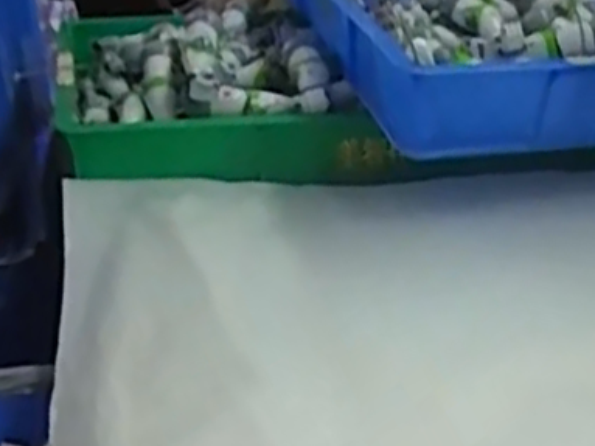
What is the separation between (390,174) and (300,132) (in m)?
0.111

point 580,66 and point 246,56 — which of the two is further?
point 246,56

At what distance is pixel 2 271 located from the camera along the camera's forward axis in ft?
2.992

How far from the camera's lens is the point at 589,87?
78.2 cm

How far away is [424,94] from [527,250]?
160 millimetres

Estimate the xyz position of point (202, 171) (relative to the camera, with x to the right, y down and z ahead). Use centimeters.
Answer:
(-8.5, -4.6, 88.7)

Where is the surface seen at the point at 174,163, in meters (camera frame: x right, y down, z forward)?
(-0.107, -0.052, 0.872)

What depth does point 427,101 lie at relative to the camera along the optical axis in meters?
0.766

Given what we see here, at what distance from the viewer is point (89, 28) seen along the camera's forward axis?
1.173 metres

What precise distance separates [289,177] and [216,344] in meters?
0.307

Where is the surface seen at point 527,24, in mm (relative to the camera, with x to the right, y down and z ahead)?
(212, -184, 900)

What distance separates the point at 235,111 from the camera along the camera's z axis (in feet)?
3.021

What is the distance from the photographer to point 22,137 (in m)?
0.972

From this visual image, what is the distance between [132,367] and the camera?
630 mm

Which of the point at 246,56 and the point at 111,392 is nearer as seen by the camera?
the point at 111,392

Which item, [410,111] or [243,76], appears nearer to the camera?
[410,111]

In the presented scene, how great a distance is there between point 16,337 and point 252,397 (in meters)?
0.433

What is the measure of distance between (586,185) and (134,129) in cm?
41.1

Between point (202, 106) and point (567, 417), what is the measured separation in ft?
1.508

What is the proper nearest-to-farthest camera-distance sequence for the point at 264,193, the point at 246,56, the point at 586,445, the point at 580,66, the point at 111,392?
1. the point at 586,445
2. the point at 111,392
3. the point at 580,66
4. the point at 264,193
5. the point at 246,56

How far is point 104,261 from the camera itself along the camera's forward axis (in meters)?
0.806

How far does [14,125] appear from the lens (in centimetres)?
98.2

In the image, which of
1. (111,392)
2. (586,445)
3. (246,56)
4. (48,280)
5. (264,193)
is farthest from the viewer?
(246,56)
